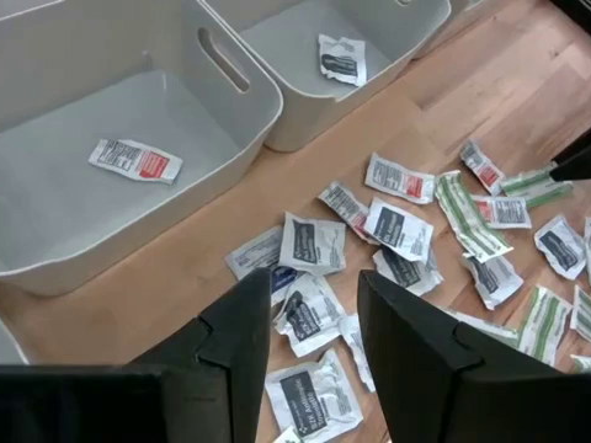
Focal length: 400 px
Which of the packet at pixel (308, 388) or the narrow pale green-white strip sachet at pixel (483, 241) has the larger y coordinate if y increases upward in the image?
(A) the packet
(B) the narrow pale green-white strip sachet
-> B
Between the narrow pale green-white strip sachet at pixel (483, 241) and the packet at pixel (308, 388), which would min() with key set to pixel x return, the packet at pixel (308, 388) or the narrow pale green-white strip sachet at pixel (483, 241)?
(A) the packet
(B) the narrow pale green-white strip sachet
-> A
If the arm on the image's right takes whichever of the two is further right, which does it take, the narrow pale green-white strip sachet at pixel (483, 241) or the packet at pixel (308, 388)?
(A) the packet
(B) the narrow pale green-white strip sachet
-> B
Scanning this photo from bottom to top, which of the packet at pixel (308, 388) or the white sachet at pixel (313, 238) do you reach last?
(A) the white sachet
(B) the packet
-> A
